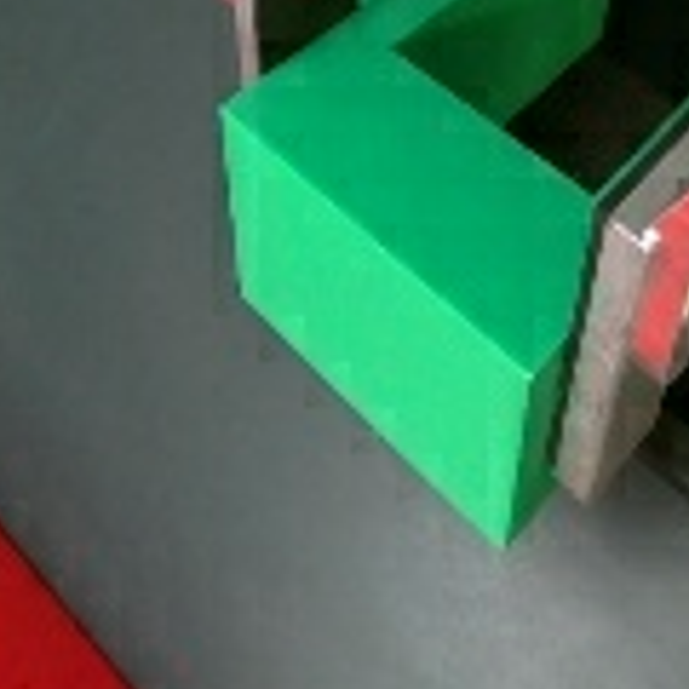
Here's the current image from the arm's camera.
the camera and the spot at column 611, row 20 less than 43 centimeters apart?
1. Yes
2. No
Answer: 1
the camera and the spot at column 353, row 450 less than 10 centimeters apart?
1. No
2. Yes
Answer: 1
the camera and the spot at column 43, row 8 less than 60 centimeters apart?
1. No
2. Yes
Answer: 2
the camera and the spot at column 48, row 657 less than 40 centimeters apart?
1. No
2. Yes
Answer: 2
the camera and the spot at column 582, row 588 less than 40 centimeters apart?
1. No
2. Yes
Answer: 2
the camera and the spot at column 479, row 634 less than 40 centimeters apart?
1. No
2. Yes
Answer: 2
